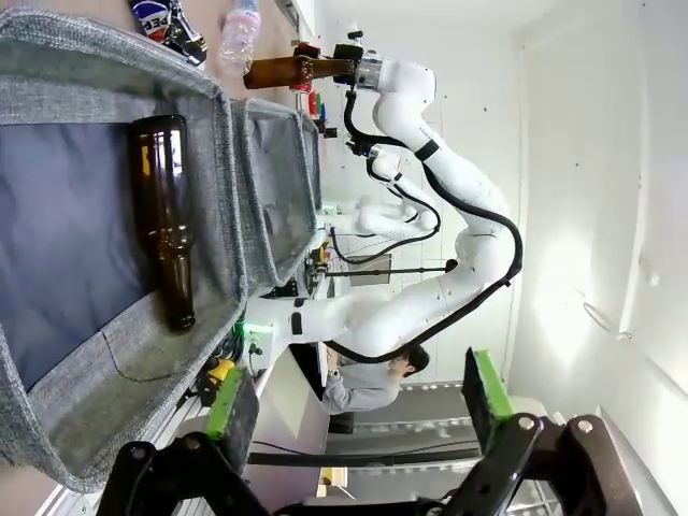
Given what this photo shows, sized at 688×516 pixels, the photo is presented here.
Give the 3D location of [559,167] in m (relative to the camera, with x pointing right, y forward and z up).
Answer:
(1.649, 2.615, 0.739)

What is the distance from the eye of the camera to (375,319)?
92.1cm

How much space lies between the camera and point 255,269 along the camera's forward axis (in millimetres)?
427

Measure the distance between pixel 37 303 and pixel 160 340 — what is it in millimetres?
145

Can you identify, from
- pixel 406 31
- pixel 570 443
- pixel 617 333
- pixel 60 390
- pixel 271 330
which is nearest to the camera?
pixel 570 443

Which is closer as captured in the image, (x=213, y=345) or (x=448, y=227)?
(x=213, y=345)

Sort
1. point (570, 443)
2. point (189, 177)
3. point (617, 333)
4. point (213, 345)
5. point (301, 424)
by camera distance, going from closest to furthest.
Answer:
point (570, 443) → point (213, 345) → point (189, 177) → point (301, 424) → point (617, 333)

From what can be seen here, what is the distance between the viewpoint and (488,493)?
0.225 feet

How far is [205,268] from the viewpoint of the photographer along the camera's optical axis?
37.7 cm

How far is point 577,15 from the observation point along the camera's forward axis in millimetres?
1900

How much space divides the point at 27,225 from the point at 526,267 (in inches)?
145.49

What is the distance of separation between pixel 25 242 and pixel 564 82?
3086mm

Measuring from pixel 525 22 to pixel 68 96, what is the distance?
3409 mm

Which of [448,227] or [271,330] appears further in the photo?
[448,227]

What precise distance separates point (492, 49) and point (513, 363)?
3.037 metres

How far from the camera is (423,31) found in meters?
2.975

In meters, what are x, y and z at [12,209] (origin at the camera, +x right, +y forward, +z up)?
(-0.192, 0.165, 0.032)

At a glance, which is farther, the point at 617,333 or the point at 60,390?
the point at 617,333

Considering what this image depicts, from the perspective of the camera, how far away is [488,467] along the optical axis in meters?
0.076

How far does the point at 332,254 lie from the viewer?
245.0 centimetres

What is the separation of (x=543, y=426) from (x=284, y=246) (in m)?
0.555

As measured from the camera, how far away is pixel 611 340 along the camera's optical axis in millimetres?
2079

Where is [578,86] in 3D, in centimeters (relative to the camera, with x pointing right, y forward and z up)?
(161.5, 214.9, 121.9)
